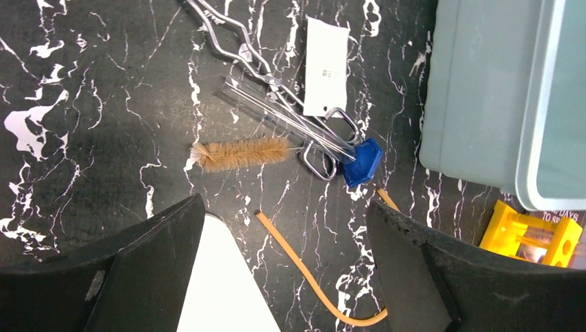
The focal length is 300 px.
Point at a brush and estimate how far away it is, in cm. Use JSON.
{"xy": [224, 155], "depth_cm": 26.7}
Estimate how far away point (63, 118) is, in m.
0.23
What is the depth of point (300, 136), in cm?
32.0
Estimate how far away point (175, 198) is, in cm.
27.6
